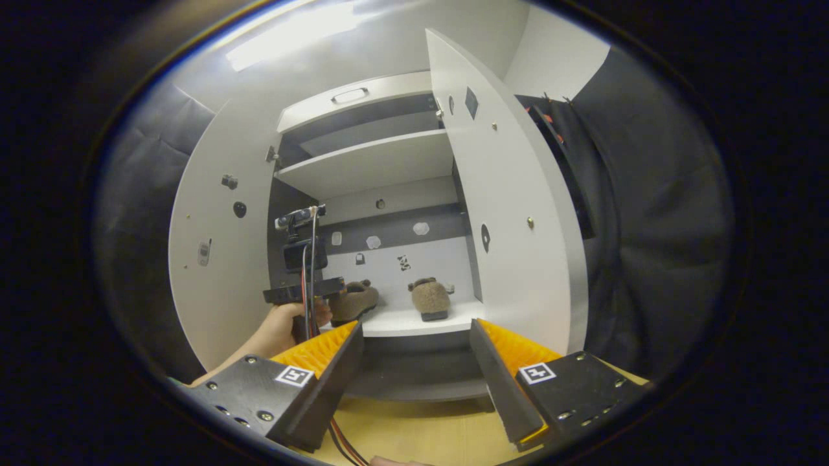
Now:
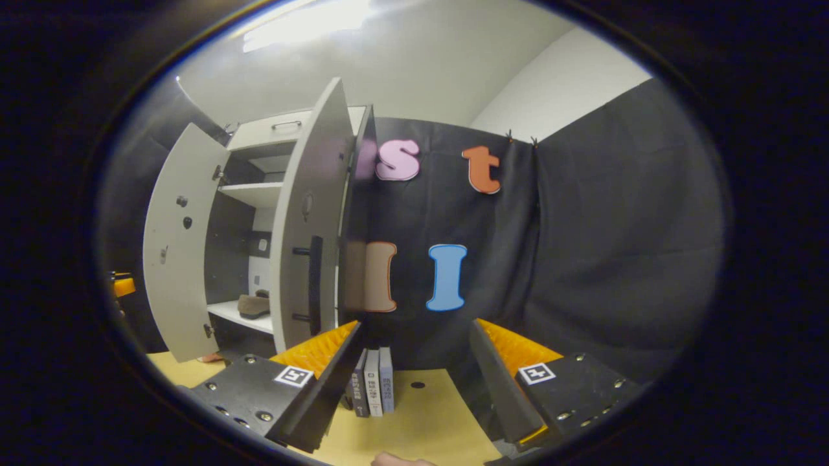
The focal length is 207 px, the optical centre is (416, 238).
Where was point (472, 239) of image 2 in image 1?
hidden
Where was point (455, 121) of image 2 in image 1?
hidden
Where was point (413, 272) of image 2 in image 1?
hidden
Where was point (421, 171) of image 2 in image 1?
hidden
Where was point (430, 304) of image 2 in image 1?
hidden
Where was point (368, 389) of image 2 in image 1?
hidden
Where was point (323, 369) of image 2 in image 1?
on the gripper
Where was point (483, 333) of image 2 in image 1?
on the gripper
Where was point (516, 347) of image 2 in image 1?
on the gripper
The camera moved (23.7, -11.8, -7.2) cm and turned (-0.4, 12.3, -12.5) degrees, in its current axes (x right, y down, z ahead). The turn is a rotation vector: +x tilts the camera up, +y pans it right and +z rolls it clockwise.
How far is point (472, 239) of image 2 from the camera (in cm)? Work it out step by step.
Same point in image 1: hidden, so can't triangulate
Estimated depth ~ 89.5 cm
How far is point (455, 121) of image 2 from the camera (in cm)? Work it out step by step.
Same point in image 1: hidden, so can't triangulate
Estimated depth ~ 209.3 cm
